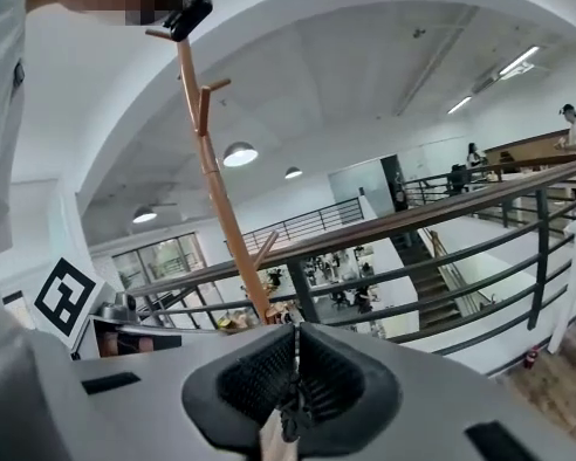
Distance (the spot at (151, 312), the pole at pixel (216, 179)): 1.74m
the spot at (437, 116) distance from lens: 4.20m
